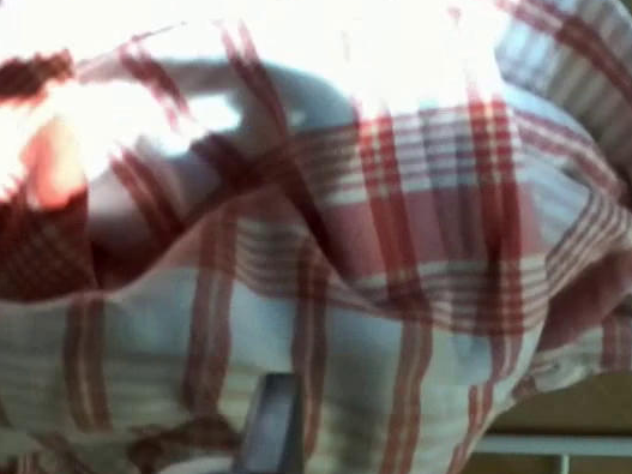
How far is point x=452, y=81 from where the picture was taken?
22.0 cm

Could you figure out which of point x=290, y=402 and point x=452, y=222 is farther away?
point x=452, y=222

Point x=531, y=403 vs point x=367, y=84: how much deeper into the scene is the first?
8.6 cm

depth from camera for point x=447, y=25
23.1 cm

At what distance from the camera does point x=462, y=293 appear?
22.6 cm

